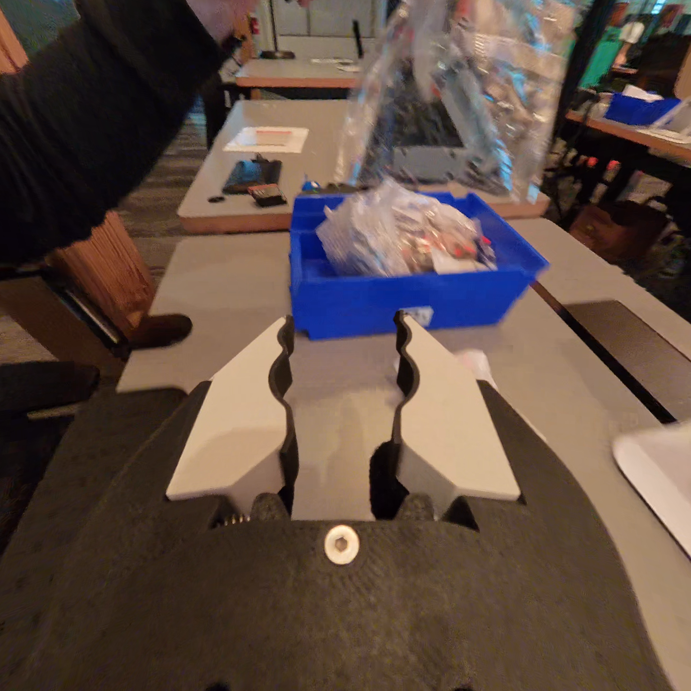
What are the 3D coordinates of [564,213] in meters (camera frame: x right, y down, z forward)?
(1.678, -1.015, 2.224)

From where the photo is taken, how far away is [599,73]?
206.0 cm

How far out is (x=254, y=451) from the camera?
0.227 ft

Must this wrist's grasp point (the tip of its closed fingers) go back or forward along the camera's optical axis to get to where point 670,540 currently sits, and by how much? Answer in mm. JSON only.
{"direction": "forward", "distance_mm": 86}

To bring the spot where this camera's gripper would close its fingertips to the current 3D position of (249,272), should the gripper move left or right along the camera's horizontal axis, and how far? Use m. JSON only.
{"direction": "left", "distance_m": 0.158}

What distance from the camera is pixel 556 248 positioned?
0.547 m

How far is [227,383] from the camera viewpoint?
0.090m

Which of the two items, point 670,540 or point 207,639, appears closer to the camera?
point 207,639

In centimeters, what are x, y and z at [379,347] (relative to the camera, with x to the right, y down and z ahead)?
(4.4, 0.2, 37.4)

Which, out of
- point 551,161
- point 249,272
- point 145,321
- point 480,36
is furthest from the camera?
point 551,161

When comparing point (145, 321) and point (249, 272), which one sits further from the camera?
point (249, 272)

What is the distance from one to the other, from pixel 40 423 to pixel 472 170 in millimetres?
587

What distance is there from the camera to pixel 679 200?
1.596 metres

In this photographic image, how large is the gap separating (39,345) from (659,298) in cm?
315.6

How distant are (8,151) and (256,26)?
4877 mm

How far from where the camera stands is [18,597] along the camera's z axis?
0.193 metres

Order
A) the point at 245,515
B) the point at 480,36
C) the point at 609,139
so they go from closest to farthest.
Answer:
the point at 245,515
the point at 480,36
the point at 609,139

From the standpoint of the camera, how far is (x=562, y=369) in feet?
1.165

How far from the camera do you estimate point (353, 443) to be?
0.289m

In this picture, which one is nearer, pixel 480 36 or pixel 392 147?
pixel 480 36

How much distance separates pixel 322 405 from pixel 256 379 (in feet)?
0.761

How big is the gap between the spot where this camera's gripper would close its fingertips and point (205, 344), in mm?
283

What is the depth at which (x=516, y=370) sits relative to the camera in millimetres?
353

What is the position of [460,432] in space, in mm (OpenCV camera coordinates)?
(30, 22, 75)

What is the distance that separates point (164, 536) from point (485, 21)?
1.077ft

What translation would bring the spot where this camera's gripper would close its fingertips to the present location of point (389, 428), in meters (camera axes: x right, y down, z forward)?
(0.045, 0.101, 0.147)

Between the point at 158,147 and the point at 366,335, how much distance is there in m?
0.298
